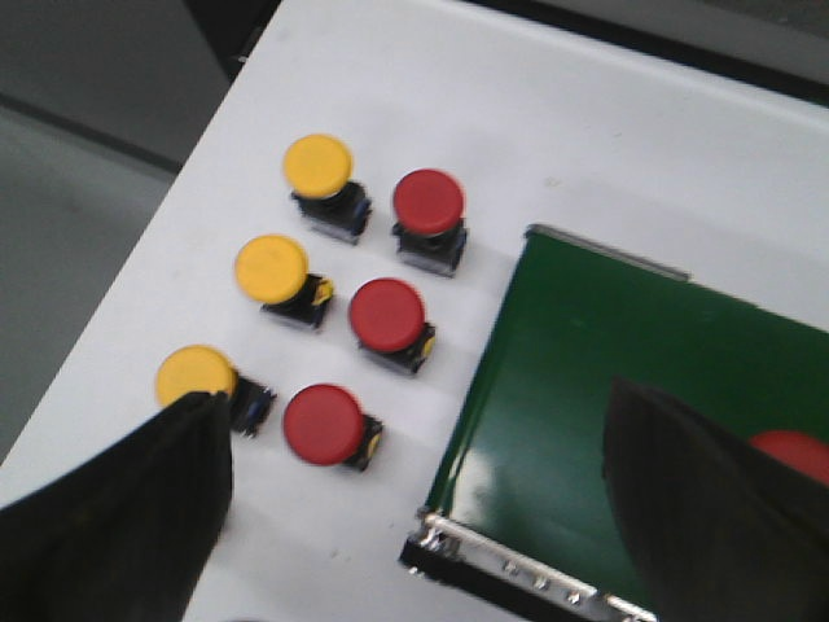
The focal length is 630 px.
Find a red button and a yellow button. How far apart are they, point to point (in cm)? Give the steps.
Red button: at (428, 200), depth ≈ 32.7 cm
Yellow button: at (317, 161), depth ≈ 33.9 cm
Gap across the image ≈ 6.3 cm
Depth gap = 33.9 − 32.7 = 1.2 cm
Distance = √(gap across the image² + depth gap²) = √(6.3² + 1.2²) = 6.4 cm
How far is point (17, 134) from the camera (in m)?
1.362
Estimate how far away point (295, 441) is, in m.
0.291
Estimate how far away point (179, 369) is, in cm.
30.6
